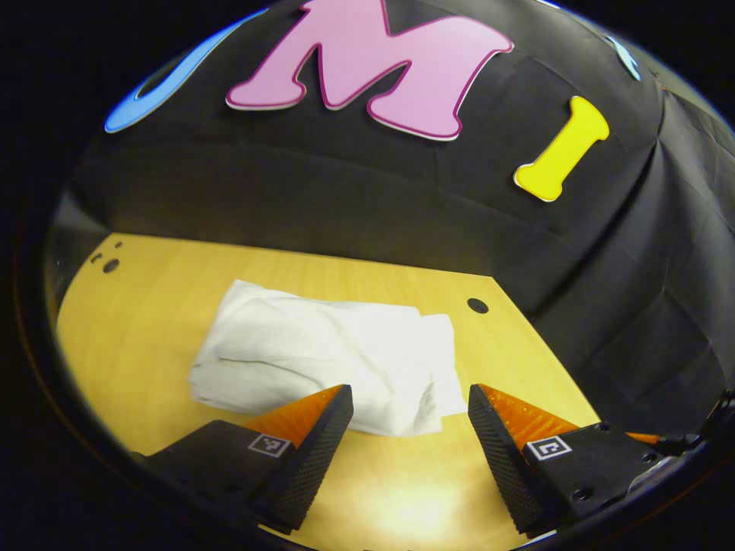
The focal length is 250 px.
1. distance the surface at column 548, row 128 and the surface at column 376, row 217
Roughly 14.9 inches in a straight line.
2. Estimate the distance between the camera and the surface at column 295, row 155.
12.4 inches or so.
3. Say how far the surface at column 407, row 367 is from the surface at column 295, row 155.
They're about 15.5 inches apart.
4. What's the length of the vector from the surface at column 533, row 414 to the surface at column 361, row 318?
It's about 13.1 inches.
